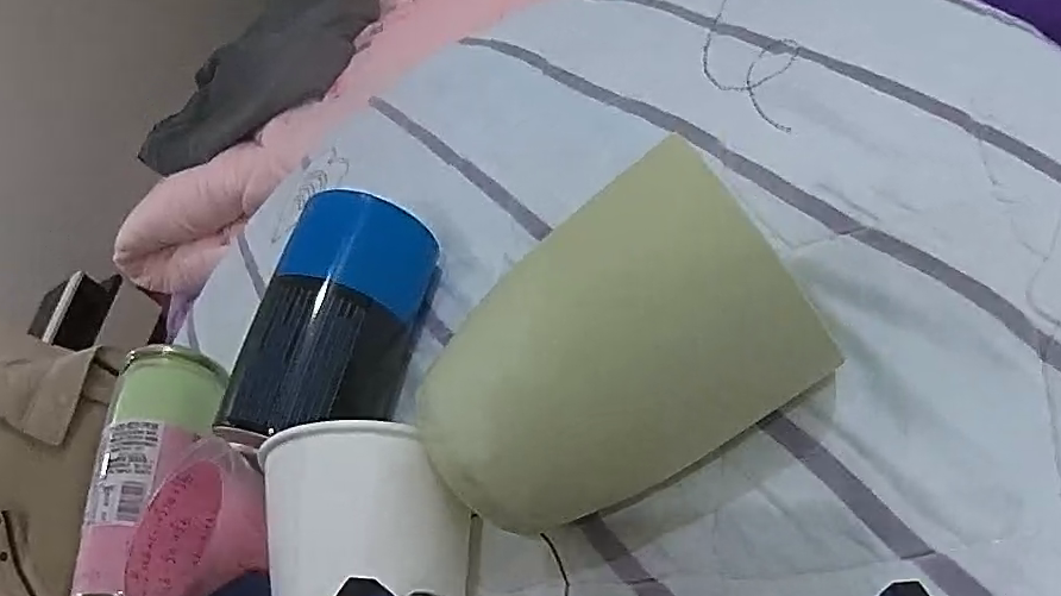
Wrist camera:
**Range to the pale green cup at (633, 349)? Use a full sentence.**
In camera coordinates, the pale green cup at (633, 349) has a depth of 6.6 inches.

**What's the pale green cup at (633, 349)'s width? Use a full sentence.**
A gripper closing on the pale green cup at (633, 349) needs an opening of about 2.8 inches.

